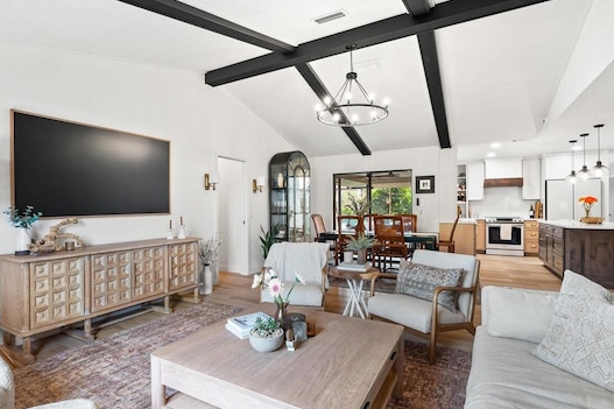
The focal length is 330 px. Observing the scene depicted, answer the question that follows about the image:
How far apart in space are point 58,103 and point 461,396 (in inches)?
168

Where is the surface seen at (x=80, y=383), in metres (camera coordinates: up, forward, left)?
(-1.27, 2.19, 1.60)

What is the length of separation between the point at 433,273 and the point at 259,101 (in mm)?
4097

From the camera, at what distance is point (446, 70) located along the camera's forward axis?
14.6ft

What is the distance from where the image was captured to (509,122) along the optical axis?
558 cm

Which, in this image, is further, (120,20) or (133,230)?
(133,230)

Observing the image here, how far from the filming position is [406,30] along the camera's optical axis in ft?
11.5

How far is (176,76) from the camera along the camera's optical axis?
4.36 metres

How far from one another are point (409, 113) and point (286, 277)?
12.1ft

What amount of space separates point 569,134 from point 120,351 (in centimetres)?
727

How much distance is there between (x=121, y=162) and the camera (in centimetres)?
370

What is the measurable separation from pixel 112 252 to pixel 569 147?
342 inches

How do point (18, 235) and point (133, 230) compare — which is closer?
point (18, 235)

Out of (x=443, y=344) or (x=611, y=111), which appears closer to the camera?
(x=443, y=344)

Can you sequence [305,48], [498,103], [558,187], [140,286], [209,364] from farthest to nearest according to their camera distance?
[558,187], [498,103], [305,48], [140,286], [209,364]

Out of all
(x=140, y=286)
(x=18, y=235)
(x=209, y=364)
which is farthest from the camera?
(x=140, y=286)

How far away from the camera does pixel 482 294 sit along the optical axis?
213cm

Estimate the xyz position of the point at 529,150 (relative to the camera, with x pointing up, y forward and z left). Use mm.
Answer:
(1201, 7652, -4984)

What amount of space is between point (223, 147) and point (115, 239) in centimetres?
223

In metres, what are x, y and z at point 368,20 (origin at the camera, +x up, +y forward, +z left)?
(1.98, 3.57, -0.65)

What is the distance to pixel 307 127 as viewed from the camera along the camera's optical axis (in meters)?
6.46

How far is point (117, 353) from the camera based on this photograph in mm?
2650

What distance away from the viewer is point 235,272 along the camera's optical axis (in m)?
5.93
